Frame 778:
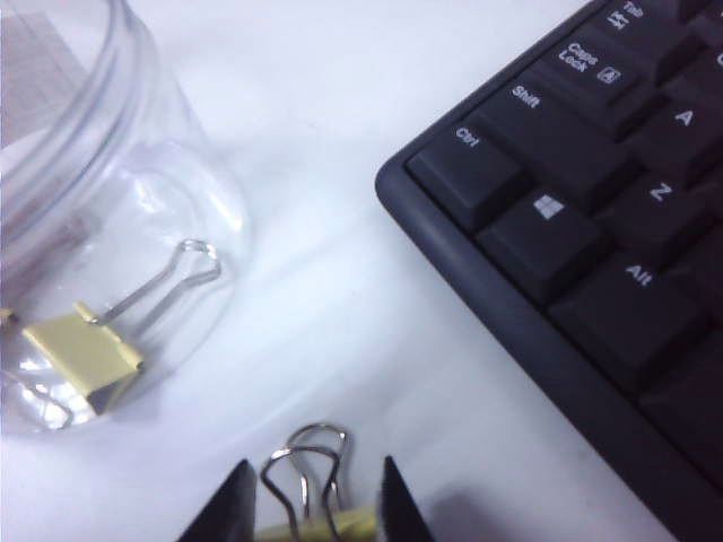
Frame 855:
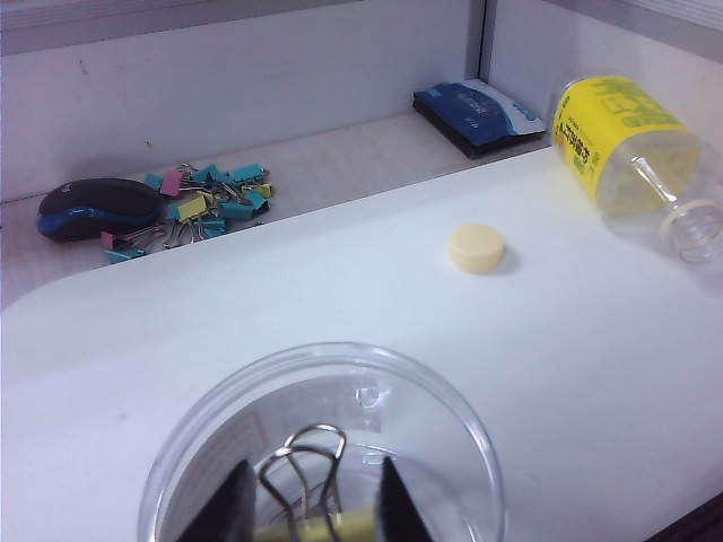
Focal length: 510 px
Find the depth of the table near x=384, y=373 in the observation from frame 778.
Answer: 127 mm.
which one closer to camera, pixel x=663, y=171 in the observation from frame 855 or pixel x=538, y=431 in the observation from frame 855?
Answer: Should be pixel x=538, y=431 in the observation from frame 855.
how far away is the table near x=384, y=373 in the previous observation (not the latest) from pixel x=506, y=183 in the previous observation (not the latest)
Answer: That's roughly 55 mm.
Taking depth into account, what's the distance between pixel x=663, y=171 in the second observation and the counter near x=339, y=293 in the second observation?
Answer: Roughly 197 mm.
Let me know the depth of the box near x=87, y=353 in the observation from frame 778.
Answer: 131 mm.
